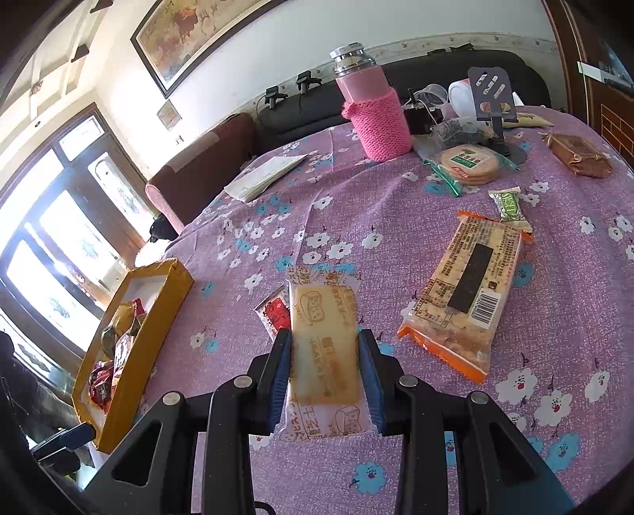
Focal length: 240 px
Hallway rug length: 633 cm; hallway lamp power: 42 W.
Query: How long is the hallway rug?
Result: 633 cm.
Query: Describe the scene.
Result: A gripper reaches over a table covered with a flowered cloth, holding its jaws around a wrapped snack packet. Other packets, a bottle and an open box of small wrapped items are spread around the table. Behind it are a dark seat, a framed picture and bright glass-paned doors.
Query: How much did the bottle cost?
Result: Can't tell from the photo.
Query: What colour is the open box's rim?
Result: Yellow-gold.
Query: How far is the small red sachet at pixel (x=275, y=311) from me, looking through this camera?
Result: 0.208 m.
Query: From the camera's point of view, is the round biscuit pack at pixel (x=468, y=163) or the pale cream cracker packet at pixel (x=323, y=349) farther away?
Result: The round biscuit pack.
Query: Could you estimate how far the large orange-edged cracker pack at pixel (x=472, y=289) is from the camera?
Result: 0.136 m.
